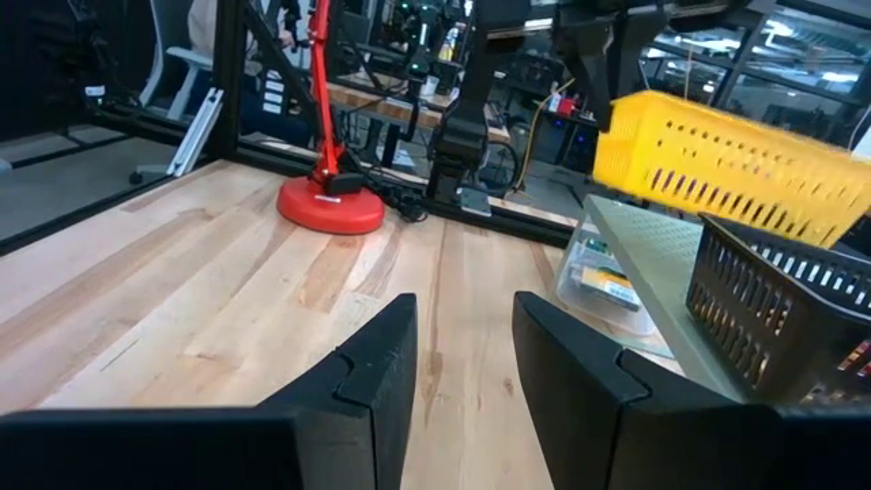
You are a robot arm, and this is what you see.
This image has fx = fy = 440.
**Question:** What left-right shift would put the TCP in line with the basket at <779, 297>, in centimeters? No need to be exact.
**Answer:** 12 cm to the right.

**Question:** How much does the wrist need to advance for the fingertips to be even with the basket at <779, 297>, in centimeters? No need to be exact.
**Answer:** 6 cm.

